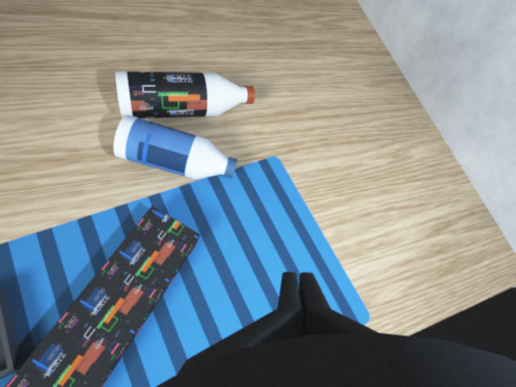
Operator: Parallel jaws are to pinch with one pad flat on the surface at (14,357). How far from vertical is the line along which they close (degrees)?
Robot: 89°
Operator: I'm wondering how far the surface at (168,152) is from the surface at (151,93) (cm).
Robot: 9.8 cm
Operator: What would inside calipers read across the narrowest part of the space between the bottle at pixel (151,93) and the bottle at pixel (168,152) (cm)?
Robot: 0.9 cm
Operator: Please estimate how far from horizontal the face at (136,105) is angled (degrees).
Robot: 66°
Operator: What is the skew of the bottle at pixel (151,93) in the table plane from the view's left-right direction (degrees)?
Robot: 15°
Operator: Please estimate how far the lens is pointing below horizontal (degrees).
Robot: 60°
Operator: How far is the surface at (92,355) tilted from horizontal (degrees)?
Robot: 0°
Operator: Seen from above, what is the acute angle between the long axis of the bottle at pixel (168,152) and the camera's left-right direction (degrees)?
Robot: 10°
